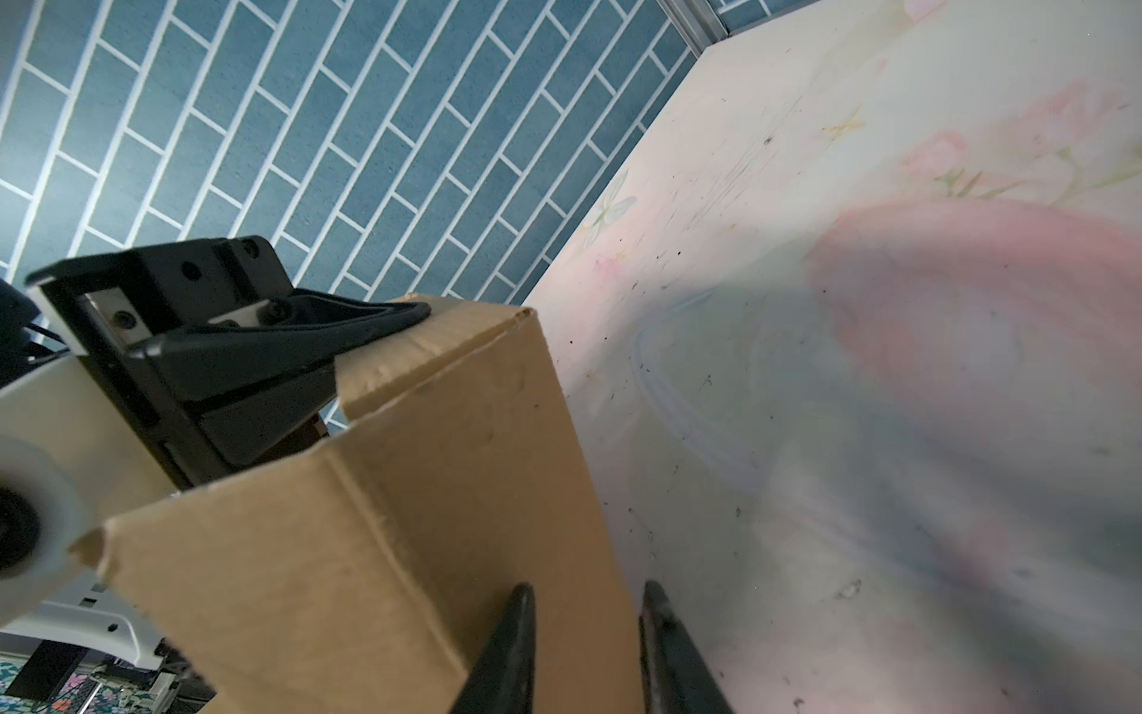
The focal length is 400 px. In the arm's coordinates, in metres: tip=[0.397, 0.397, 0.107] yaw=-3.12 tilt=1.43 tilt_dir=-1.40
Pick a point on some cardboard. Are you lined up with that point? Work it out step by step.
Cardboard: pixel (323, 576)
Going straight down, the gripper lands at: (576, 603)
Offset right in the image: about -0.012 m
Offset up in the image: about -0.008 m (as if seen from straight overhead; perspective puts the point's pixel above the landing spot)
Image right, in the arm's axes = (cos(yaw), sin(yaw)) = (cos(-3.12), sin(-3.12)) = (-1.000, -0.022)
Image up, in the arm's axes = (-sin(yaw), cos(yaw)) = (0.022, -1.000)
Move = offset right * image right + offset up * image up = -0.012 * (-1.000, -0.022) + (-0.008) * (0.022, -1.000) = (0.012, 0.008) m
Target = tip + move = (0.397, 0.397) + (0.012, 0.008) = (0.409, 0.405) m
Distance to move = sqrt(0.012^2 + 0.008^2) = 0.014 m
Lined up (within 0.02 m)? 0.014 < 0.02, so yes
